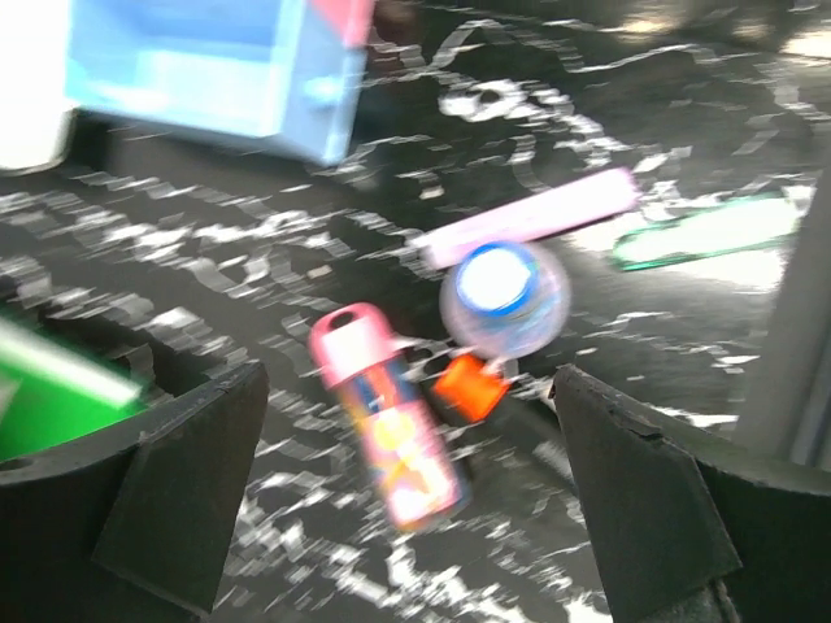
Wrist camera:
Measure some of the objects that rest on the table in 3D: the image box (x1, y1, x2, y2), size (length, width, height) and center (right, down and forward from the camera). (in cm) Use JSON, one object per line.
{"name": "clear bottle with blue cap", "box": [440, 241, 571, 360], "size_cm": [7.1, 4.8, 11.8], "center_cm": [3.9, -0.1, 24.6]}

